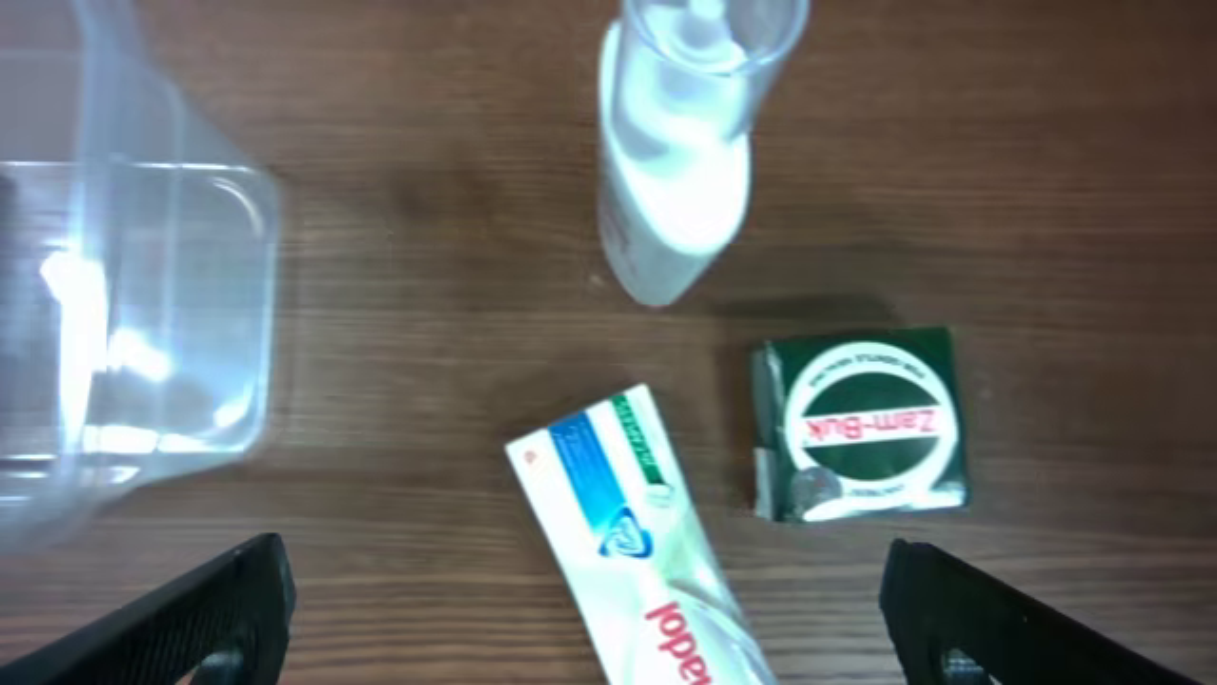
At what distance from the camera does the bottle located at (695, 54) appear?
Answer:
about 103 mm
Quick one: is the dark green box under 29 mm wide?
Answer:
no
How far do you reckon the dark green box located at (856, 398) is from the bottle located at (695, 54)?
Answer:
about 141 mm
